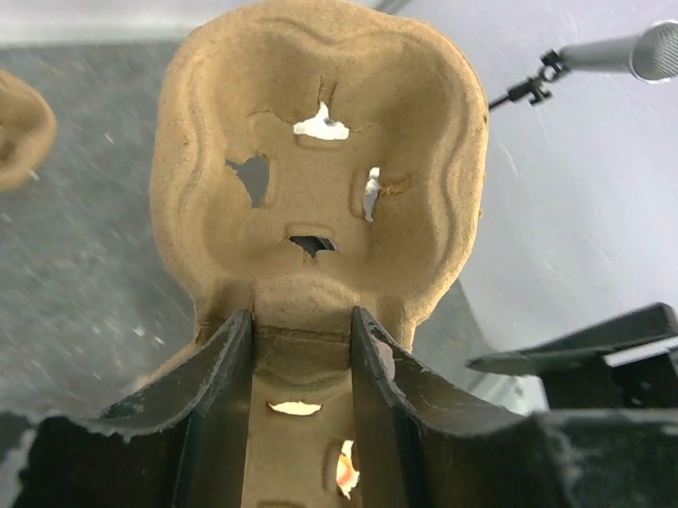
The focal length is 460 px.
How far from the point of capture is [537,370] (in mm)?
324

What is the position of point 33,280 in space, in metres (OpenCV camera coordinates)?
(-0.314, 0.028, 0.446)

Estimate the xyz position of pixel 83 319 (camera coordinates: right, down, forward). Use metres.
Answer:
(-0.273, 0.070, 0.469)

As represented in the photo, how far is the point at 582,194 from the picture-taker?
30.19 inches

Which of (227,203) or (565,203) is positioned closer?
(227,203)

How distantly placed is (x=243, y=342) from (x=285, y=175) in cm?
9.2

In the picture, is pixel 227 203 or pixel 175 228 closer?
pixel 175 228

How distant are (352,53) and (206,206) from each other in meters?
0.071

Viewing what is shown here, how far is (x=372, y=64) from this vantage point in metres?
0.155

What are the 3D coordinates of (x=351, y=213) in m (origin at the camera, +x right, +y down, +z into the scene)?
(0.004, -0.016, 0.180)

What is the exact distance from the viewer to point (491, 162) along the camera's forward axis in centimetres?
84.4

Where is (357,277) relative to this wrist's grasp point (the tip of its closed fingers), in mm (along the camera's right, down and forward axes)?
(19, -11, 14)

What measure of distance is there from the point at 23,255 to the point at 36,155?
0.111 m

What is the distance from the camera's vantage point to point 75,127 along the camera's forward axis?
0.509m

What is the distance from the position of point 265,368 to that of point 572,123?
74.8 centimetres

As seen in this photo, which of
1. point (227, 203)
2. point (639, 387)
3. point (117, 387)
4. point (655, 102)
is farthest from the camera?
point (655, 102)

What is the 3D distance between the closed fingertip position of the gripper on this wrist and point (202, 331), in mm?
33

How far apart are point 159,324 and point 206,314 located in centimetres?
41.1

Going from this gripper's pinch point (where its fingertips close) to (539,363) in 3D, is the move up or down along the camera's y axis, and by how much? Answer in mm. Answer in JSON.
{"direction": "down", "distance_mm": 54}

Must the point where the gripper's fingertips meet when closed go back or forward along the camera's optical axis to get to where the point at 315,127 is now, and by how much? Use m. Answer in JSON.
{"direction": "forward", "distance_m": 0.034}

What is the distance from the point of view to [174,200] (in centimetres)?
14.4

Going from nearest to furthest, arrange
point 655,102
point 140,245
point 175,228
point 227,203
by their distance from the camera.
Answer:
point 175,228 < point 227,203 < point 140,245 < point 655,102

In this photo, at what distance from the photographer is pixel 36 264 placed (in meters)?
0.451

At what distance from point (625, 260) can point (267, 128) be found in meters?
0.758

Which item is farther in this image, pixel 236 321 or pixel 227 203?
pixel 227 203

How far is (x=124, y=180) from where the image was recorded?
1.746 feet

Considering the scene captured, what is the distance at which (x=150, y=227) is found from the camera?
0.540 meters
